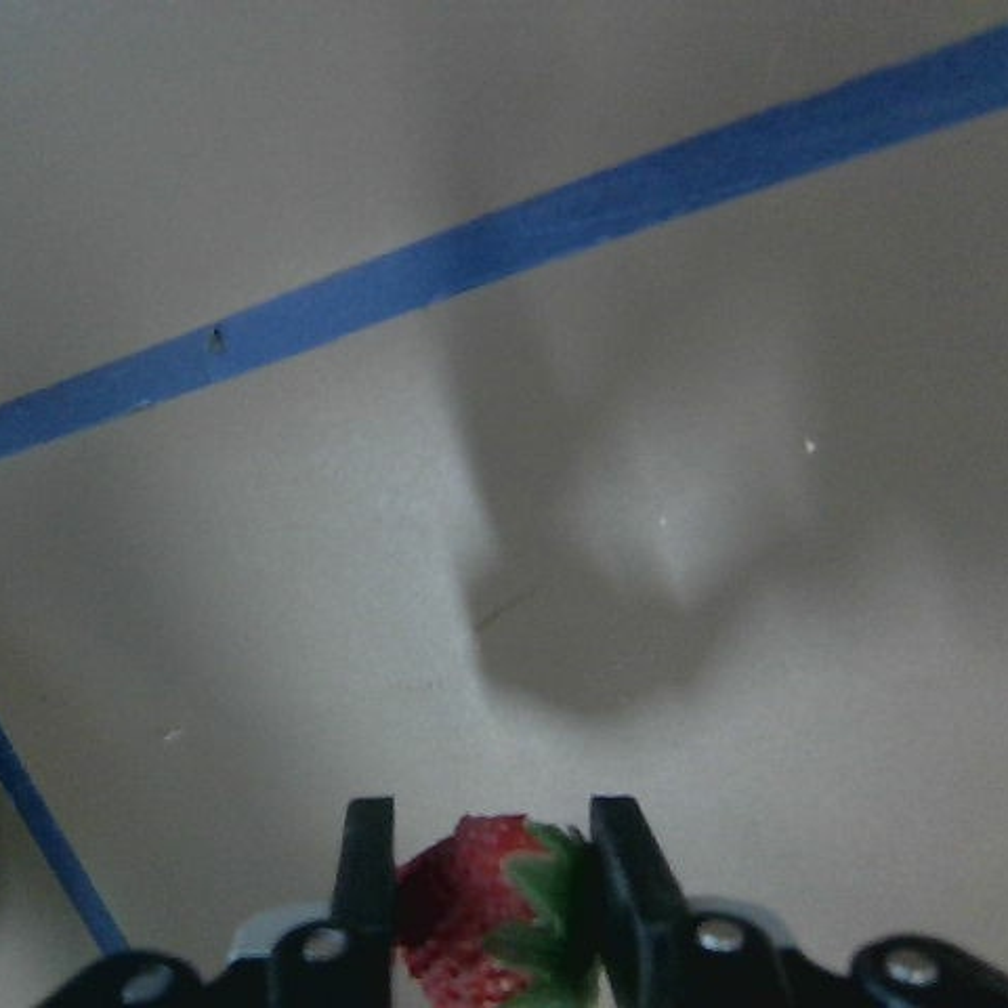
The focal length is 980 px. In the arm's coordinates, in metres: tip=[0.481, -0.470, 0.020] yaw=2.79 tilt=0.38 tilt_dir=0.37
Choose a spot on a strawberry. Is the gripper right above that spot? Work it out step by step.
Strawberry: pixel (492, 901)
Spot straight below the gripper: (492, 858)
Error right in the picture: about 0.005 m
Error up in the picture: about 0.010 m (measured in the arm's xy plane; from this camera angle, the point appears below the landing spot)
Picture right, in the arm's axes = (cos(yaw), sin(yaw)) = (cos(2.79), sin(2.79)) = (-0.939, 0.344)
Picture up, in the arm's axes = (-sin(yaw), cos(yaw)) = (-0.344, -0.939)
Move = error right * picture right + error up * picture up = 0.005 * (-0.939, 0.344) + 0.010 * (-0.344, -0.939) = (-0.008, -0.008) m
Goal = tip + move = (0.481, -0.470) + (-0.008, -0.008) = (0.473, -0.478) m
Distance to move = sqrt((-0.008)^2 + (-0.008)^2) = 0.011 m
Lined up (within 0.02 m)? 0.011 < 0.02, so yes
